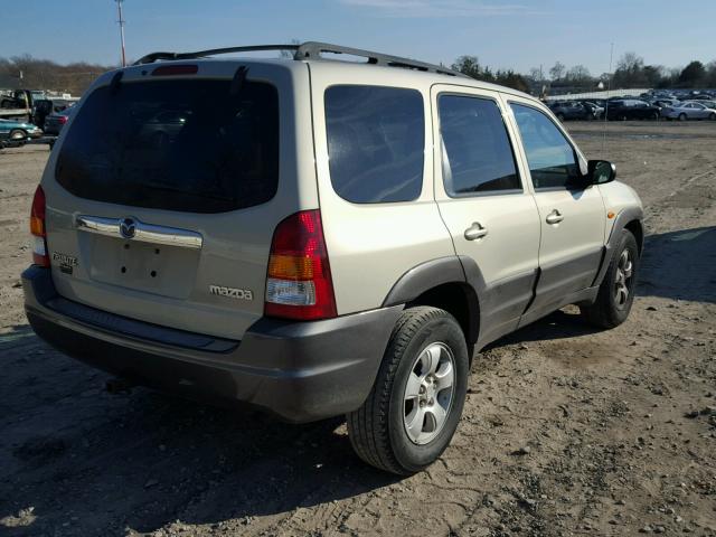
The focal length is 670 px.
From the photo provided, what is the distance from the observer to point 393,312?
2.97 metres

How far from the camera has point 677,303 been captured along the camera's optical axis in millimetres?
6309

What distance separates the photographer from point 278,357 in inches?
104

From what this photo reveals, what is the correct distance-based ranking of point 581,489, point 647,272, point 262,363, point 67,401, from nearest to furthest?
point 262,363 < point 581,489 < point 67,401 < point 647,272

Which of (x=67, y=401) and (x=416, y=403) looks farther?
(x=67, y=401)

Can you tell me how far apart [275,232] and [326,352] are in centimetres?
53

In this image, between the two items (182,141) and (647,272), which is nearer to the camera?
(182,141)

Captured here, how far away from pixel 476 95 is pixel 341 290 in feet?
5.69

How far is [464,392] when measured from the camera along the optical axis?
141 inches

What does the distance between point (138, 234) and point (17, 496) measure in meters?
1.36

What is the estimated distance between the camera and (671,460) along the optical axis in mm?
3504

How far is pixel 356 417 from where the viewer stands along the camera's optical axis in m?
3.05

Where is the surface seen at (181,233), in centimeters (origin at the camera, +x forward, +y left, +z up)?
(283, 75, 15)

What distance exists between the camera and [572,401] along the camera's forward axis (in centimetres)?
423

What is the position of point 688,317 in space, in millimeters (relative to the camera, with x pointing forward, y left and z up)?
(5895, -2920, -430)

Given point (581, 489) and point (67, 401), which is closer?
point (581, 489)

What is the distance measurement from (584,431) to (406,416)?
122 cm

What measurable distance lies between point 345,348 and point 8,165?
794 inches

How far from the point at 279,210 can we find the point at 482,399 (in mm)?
2196

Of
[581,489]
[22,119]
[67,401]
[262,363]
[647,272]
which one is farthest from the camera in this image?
[22,119]

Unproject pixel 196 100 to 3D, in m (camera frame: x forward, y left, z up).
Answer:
(2.93, 0.71, 0.74)

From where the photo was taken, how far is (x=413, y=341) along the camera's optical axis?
3061 millimetres

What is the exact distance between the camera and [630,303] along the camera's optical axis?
5758 millimetres
